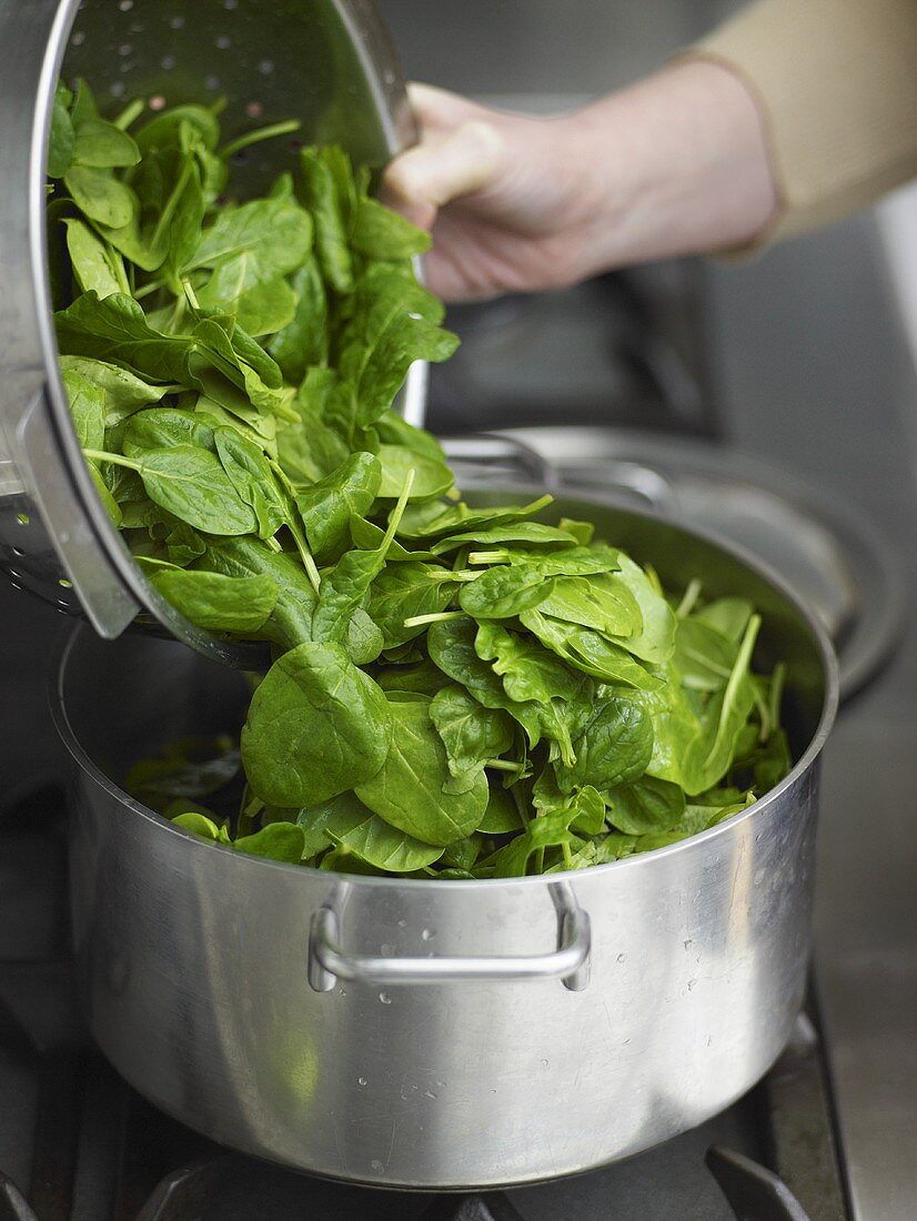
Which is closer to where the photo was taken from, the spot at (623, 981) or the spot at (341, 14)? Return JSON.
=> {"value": "spot at (623, 981)"}
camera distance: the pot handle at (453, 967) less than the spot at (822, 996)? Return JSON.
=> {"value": true}
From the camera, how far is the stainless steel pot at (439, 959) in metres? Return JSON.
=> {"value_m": 0.60}
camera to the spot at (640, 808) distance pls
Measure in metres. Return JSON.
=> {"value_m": 0.72}
